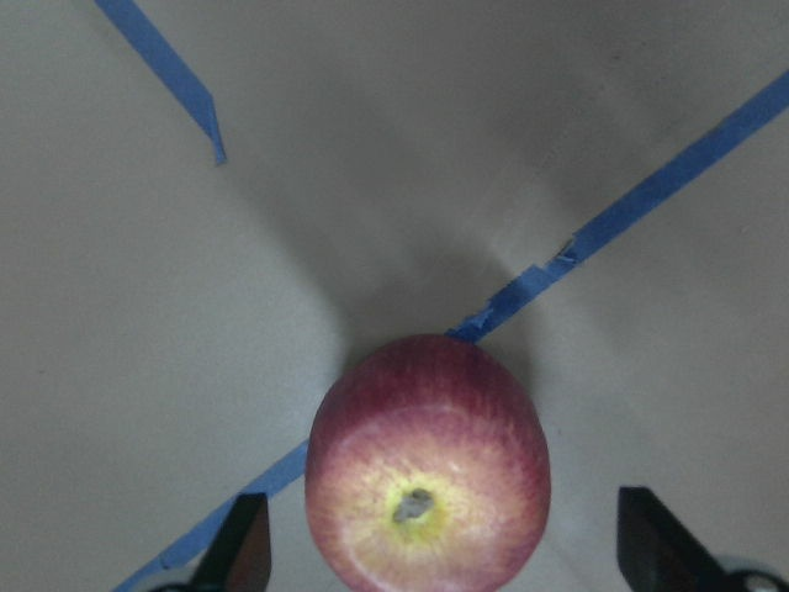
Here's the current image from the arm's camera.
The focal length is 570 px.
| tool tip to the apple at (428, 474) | 1.4 centimeters |
